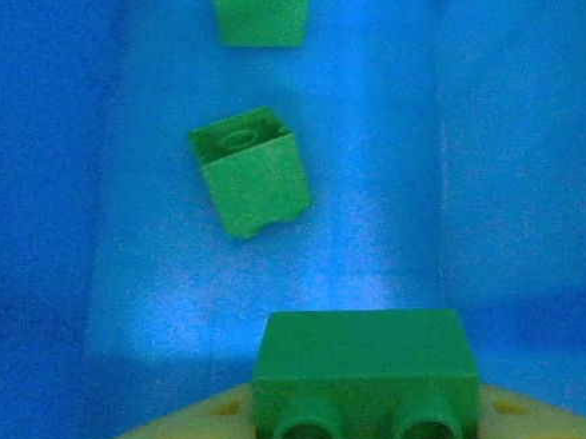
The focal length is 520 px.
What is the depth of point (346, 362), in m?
0.075
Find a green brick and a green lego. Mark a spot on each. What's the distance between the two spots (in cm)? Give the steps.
Green brick: at (366, 395), depth ≈ 7.2 cm
Green lego: at (247, 152), depth ≈ 16.6 cm
Offset in the image plane ≈ 5.8 cm
Depth offset = 16.6 − 7.2 = 9.4 cm
Total distance = √(offset in the image plane² + depth offset²) = √(5.8² + 9.4²) = 11.0 cm
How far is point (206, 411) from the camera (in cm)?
7.8
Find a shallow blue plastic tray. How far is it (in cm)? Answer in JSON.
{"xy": [475, 95], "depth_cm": 17.4}
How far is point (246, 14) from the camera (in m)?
0.184
